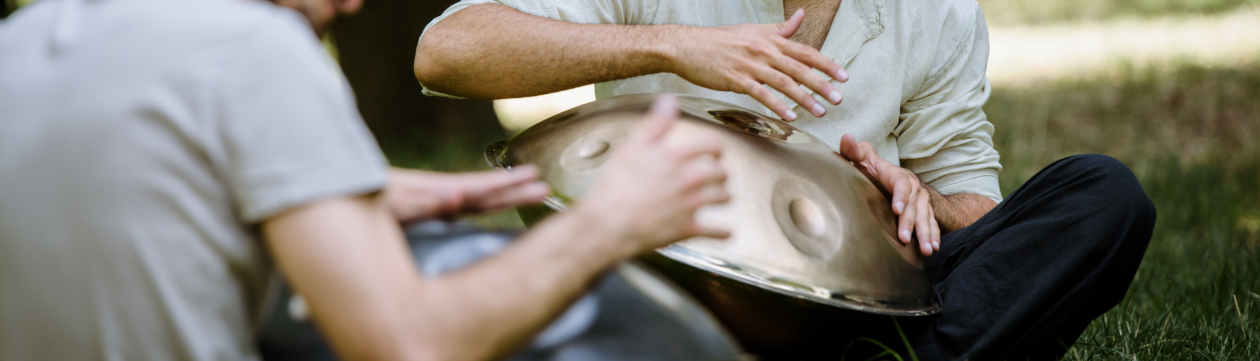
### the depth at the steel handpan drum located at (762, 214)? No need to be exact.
About 5 feet.

